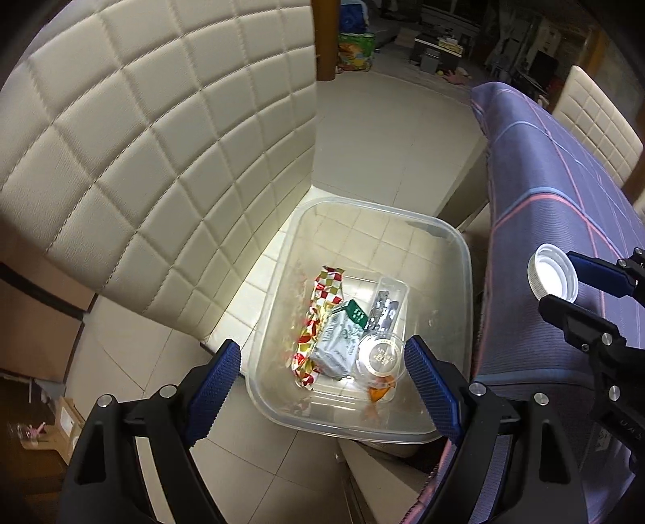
Query: Depth of the spot at (318, 131) from the viewer?
A. 130.6 cm
B. 224.2 cm
C. 385.1 cm
Result: A
Query: In this photo, does the spot at (142, 349) lie less than 150 cm from the point the shot was taken from?
A. No
B. Yes
Result: B
Query: Which object lies further away from the lens, the spot at (261, 161) or the spot at (443, 210)?
A. the spot at (261, 161)
B. the spot at (443, 210)
Result: B
Query: What depth does the camera see the spot at (210, 279) at?
A. 66.4 cm
B. 15.4 cm
C. 31.9 cm
D. 7.4 cm
Result: C
Query: Depth of the spot at (290, 468) from the viewer?
A. 247.6 cm
B. 127.1 cm
C. 65.3 cm
D. 482.2 cm
Result: C
Query: Is the spot at (284, 478) more distant from the camera than 40 cm?
A. No
B. Yes
Result: B
Query: How far off is the spot at (261, 161) from the spot at (443, 210)?
A. 54.9 cm
B. 19.2 cm
C. 32.5 cm
D. 92.8 cm
Result: A
